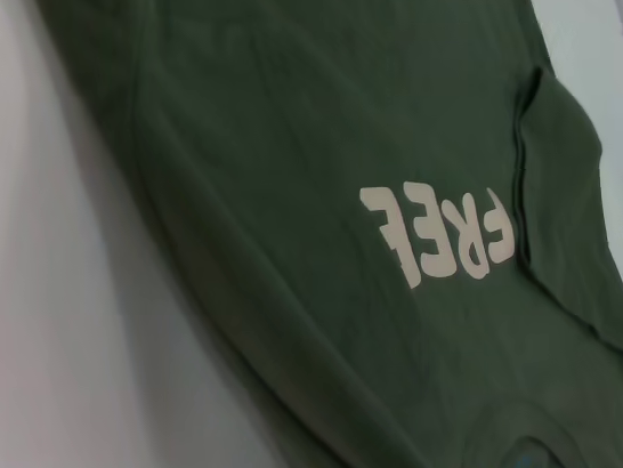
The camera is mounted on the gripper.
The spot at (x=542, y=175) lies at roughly 51.8 cm from the camera.
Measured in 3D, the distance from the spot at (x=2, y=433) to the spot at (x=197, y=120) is 13.0 cm.
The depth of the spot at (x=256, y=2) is 32.0 cm.
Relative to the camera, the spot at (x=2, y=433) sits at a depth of 18.2 cm.
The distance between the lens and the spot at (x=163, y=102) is 25.2 cm.
